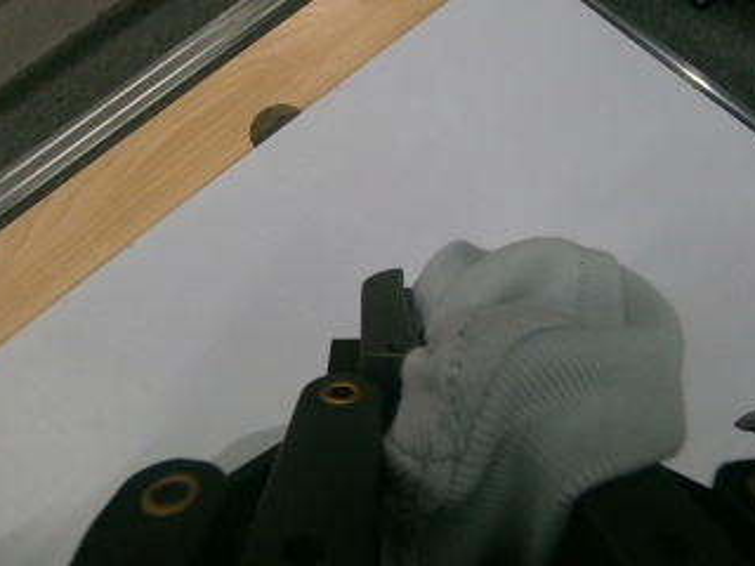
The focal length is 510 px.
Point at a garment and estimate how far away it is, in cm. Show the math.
Pixel: (541, 406)
Edge pixels: (402, 402), (680, 402)
Size in the image = 680 - 402 = 278 px
Actual size ≈ 3.8 cm
Depth = focal length · actual size / size in the image = 510 · 3.8 / 278 = 7.0 cm
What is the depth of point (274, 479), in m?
0.060
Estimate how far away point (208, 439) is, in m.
0.326
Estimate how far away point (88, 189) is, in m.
0.406
